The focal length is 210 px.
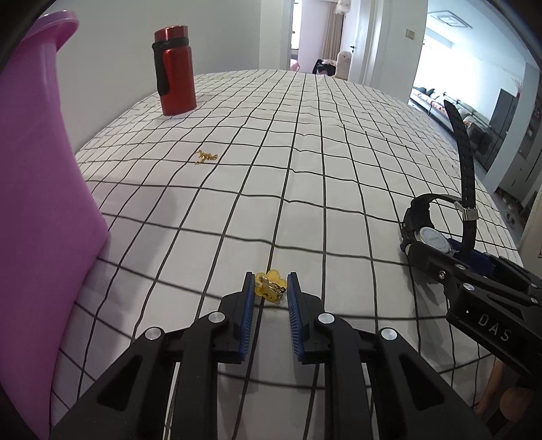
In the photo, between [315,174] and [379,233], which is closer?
[379,233]

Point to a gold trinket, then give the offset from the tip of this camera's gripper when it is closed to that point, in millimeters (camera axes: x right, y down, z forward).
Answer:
(205, 156), offset (-76, -116, 93)

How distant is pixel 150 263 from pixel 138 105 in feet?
1.68

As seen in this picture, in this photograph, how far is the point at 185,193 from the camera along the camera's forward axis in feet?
0.60

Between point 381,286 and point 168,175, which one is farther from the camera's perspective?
point 168,175

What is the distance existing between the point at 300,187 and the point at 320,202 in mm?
26

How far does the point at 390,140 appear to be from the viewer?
0.29 meters

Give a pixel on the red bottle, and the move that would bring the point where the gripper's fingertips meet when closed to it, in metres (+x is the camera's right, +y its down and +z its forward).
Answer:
(174, 69), offset (-0.170, -0.313, 0.129)

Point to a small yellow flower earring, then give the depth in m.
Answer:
(270,286), 0.122 m

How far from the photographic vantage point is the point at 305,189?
0.629ft

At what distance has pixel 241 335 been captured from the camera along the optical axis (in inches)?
2.70

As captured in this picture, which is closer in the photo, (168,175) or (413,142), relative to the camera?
(168,175)

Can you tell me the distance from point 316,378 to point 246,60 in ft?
5.51

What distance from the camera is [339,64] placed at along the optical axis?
255.1 centimetres

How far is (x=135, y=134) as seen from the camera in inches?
10.98

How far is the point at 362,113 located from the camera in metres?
0.37

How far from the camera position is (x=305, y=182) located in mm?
198

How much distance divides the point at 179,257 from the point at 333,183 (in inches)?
6.23

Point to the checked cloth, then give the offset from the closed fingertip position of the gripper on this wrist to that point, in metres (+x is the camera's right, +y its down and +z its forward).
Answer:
[305,169], offset (0.037, -0.096, 0.083)

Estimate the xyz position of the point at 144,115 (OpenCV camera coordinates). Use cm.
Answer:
(-27.2, -23.9, 34.0)

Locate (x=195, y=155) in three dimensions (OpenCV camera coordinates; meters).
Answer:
(-0.089, -0.084, 0.224)
